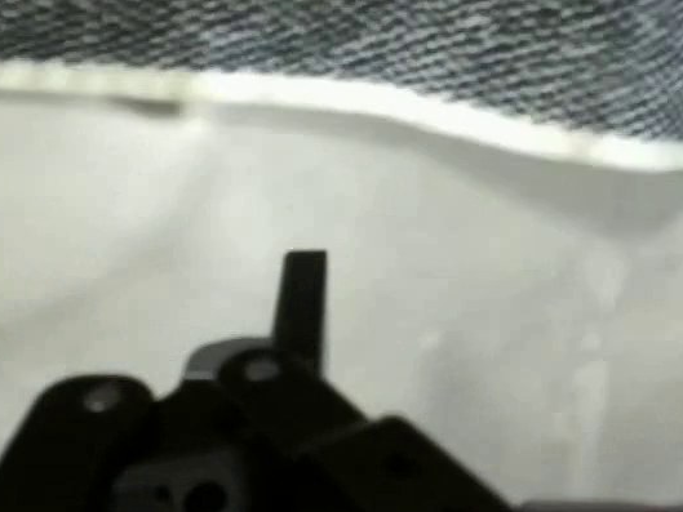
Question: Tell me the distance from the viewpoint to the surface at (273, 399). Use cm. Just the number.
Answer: 11

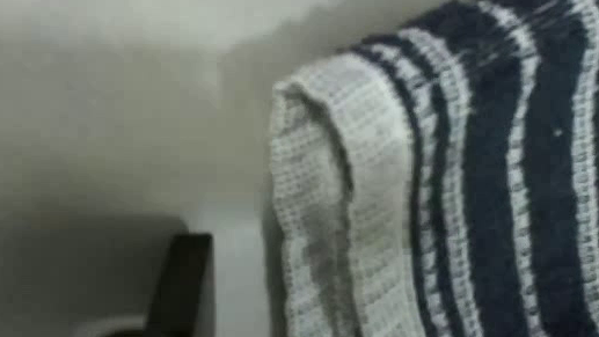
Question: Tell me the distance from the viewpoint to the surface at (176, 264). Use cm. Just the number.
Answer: 14

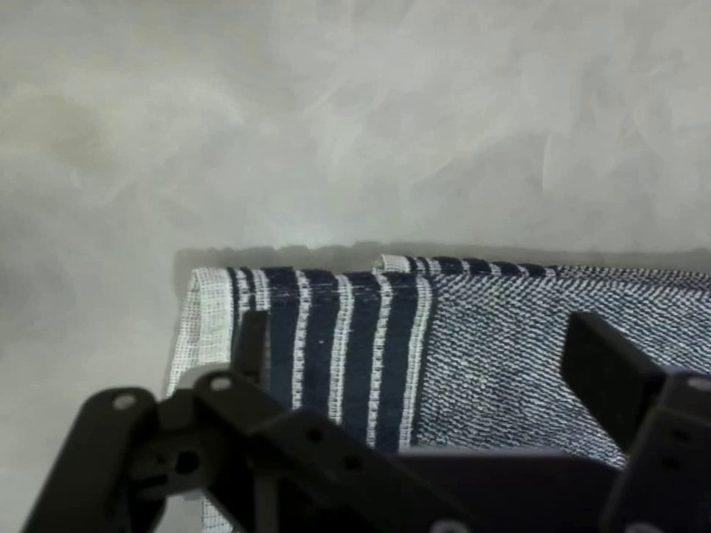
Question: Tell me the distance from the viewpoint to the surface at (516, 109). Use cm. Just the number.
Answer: 28

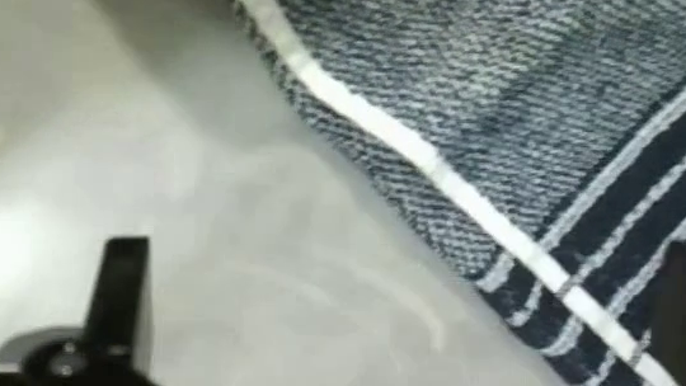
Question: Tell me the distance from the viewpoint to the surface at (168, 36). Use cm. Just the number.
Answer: 28

